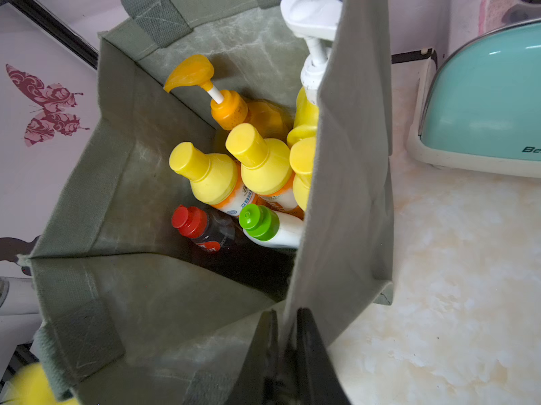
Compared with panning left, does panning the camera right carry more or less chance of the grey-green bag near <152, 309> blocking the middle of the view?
less
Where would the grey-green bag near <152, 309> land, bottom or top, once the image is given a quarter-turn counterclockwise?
bottom
